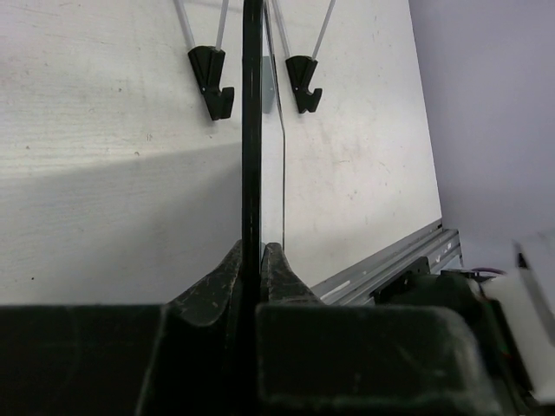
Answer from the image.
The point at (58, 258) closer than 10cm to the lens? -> No
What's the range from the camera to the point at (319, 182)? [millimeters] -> 470mm
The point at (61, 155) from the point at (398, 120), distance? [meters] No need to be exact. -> 0.58m
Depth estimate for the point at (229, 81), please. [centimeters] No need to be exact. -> 37cm
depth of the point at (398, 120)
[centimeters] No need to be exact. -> 65cm
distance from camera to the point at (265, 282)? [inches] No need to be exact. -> 4in
